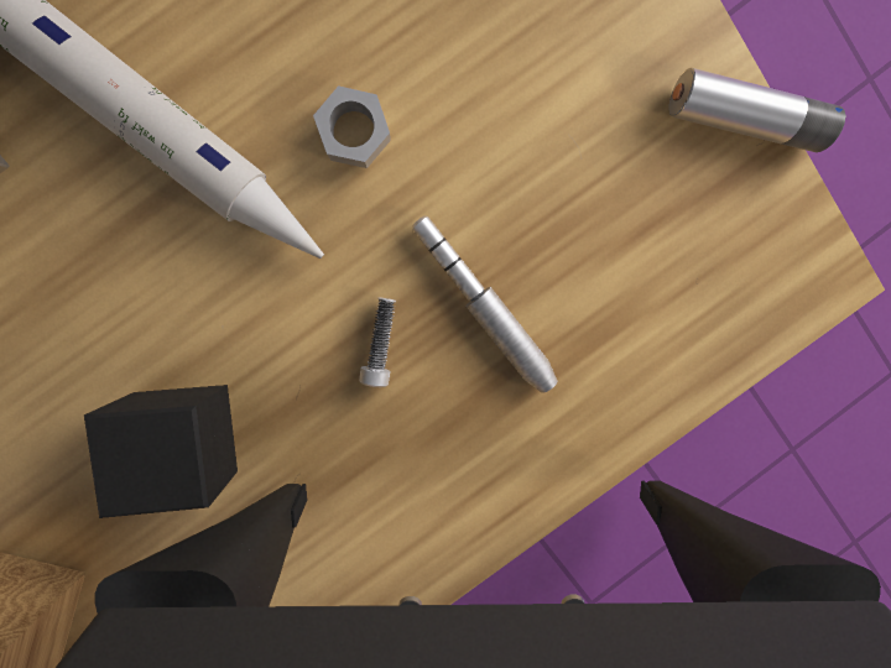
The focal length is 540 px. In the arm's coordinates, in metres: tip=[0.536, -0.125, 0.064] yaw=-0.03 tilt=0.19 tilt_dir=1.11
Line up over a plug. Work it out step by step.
Plug: at (489, 311)
Where the gripper would land: (471, 482)
Error right in the picture ≈ 0.004 m
Error up in the picture ≈ 0.059 m
Picture right, in the arm's axes = (cos(yaw), sin(yaw)) = (cos(-0.03), sin(-0.03)) = (1.000, -0.030)
Picture up, in the arm's axes = (-sin(yaw), cos(yaw)) = (0.030, 1.000)
Move = error right · picture right + error up · picture up = 0.004 · (1.000, -0.030) + 0.059 · (0.030, 1.000) = (0.006, 0.059) m
Goal = tip + move = (0.536, -0.125) + (0.006, 0.059) = (0.542, -0.066) m
Distance to move = √(0.006² + 0.059²) = 0.059 m
Lined up already (within 0.02 m)? 0.059 ≥ 0.02, so no
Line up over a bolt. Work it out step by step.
Bolt: at (379, 346)
Where the gripper would land: (471, 482)
Error right in the picture ≈ -0.029 m
Error up in the picture ≈ 0.047 m
Picture right, in the arm's axes = (cos(yaw), sin(yaw)) = (cos(-0.03), sin(-0.03)) = (1.000, -0.030)
Picture up, in the arm's axes = (-sin(yaw), cos(yaw)) = (0.030, 1.000)
Move = error right · picture right + error up · picture up = -0.029 · (1.000, -0.030) + 0.047 · (0.030, 1.000) = (-0.028, 0.048) m
Goal = tip + move = (0.536, -0.125) + (-0.028, 0.048) = (0.508, -0.077) m
Distance to move = √((-0.028)² + 0.048²) = 0.056 m
Lined up already (within 0.02 m)? 0.056 ≥ 0.02, so no
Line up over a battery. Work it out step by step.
Battery: at (755, 110)
Where the gripper would land: (471, 482)
Error right in the picture ≈ 0.083 m
Error up in the picture ≈ 0.119 m
Picture right, in the arm's axes = (cos(yaw), sin(yaw)) = (cos(-0.03), sin(-0.03)) = (1.000, -0.030)
Picture up, in the arm's axes = (-sin(yaw), cos(yaw)) = (0.030, 1.000)
Move = error right · picture right + error up · picture up = 0.083 · (1.000, -0.030) + 0.119 · (0.030, 1.000) = (0.087, 0.117) m
Goal = tip + move = (0.536, -0.125) + (0.087, 0.117) = (0.623, -0.008) m
Distance to move = √(0.087² + 0.117²) = 0.146 m
Lined up already (within 0.02 m)? 0.146 ≥ 0.02, so no
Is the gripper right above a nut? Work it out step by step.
Nut: at (342, 107)
Where the gripper would land: (471, 482)
Error right in the picture ≈ -0.040 m
Error up in the picture ≈ 0.119 m
Picture right, in the arm's axes = (cos(yaw), sin(yaw)) = (cos(-0.03), sin(-0.03)) = (1.000, -0.030)
Picture up, in the arm's axes = (-sin(yaw), cos(yaw)) = (0.030, 1.000)
Move = error right · picture right + error up · picture up = -0.040 · (1.000, -0.030) + 0.119 · (0.030, 1.000) = (-0.036, 0.120) m
Goal = tip + move = (0.536, -0.125) + (-0.036, 0.120) = (0.500, -0.005) m
Distance to move = √((-0.036)² + 0.120²) = 0.125 m
Lined up (within 0.02 m)? 0.125 ≥ 0.02, so no
